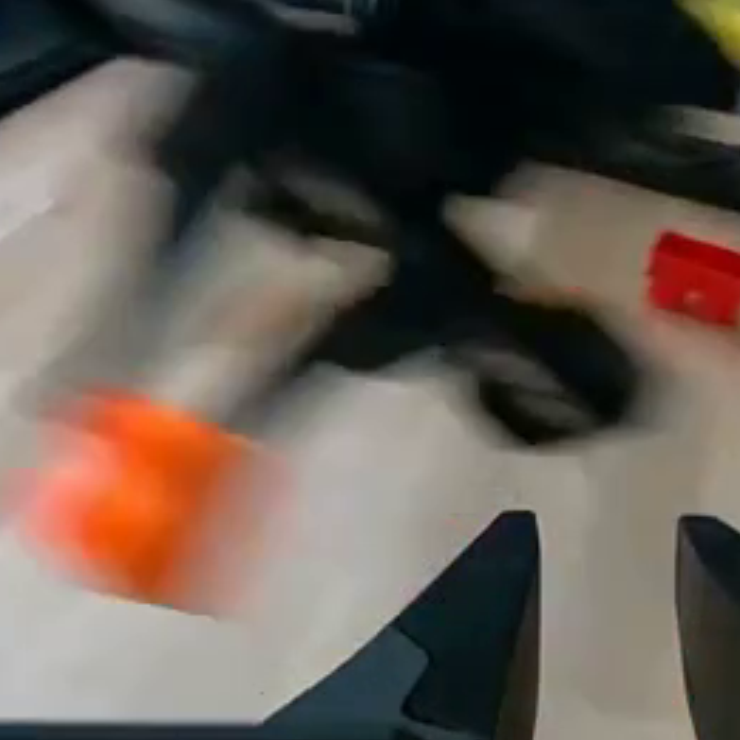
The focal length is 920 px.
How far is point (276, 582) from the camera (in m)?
0.387
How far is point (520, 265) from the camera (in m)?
0.600
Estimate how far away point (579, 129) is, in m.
0.198
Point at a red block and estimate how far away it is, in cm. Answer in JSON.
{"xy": [701, 276], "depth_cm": 56.6}
